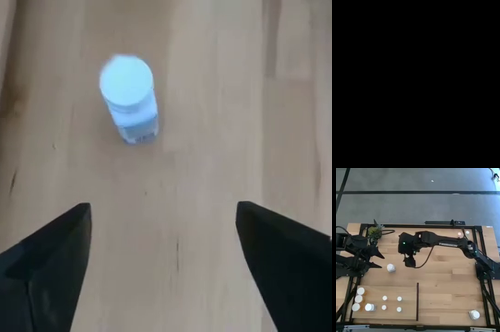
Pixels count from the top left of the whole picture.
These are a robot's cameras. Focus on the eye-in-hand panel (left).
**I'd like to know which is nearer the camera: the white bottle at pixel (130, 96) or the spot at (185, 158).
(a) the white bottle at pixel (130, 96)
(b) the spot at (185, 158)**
a

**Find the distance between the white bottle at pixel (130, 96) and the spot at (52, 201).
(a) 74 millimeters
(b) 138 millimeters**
b

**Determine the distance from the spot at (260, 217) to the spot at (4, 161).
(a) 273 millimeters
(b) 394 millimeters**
a

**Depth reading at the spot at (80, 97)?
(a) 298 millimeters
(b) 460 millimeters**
a

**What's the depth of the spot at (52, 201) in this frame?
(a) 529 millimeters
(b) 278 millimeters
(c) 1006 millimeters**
b

